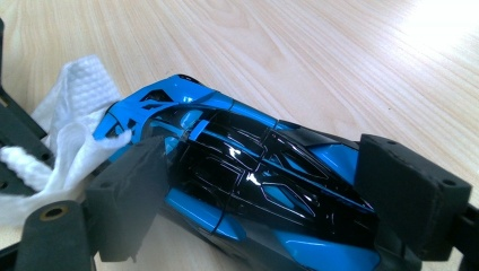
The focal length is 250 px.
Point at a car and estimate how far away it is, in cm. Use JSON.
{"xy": [261, 193], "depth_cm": 9.3}
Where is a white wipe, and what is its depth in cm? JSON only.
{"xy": [69, 113], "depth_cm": 12.1}
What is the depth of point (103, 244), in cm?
6.1
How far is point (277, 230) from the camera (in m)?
0.089
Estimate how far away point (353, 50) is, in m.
0.194
